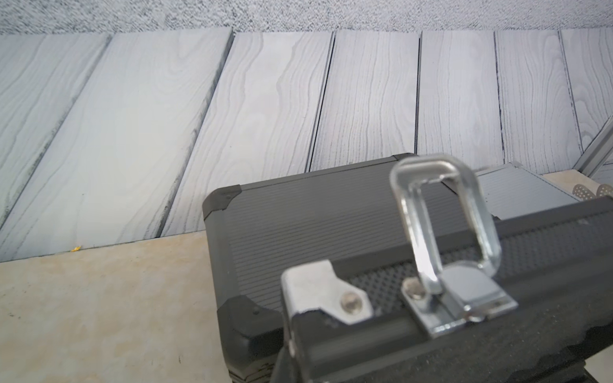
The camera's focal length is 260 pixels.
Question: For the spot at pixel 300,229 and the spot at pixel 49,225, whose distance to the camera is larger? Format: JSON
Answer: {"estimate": "spot at pixel 49,225"}

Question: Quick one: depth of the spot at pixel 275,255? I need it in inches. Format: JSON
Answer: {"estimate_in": 9.5}

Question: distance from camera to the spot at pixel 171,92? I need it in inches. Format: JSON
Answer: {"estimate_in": 12.6}

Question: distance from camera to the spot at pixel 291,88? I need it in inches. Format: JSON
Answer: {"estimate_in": 14.0}

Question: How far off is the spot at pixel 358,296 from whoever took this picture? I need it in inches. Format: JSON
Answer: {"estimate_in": 3.0}

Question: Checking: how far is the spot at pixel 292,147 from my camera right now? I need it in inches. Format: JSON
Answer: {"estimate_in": 15.5}

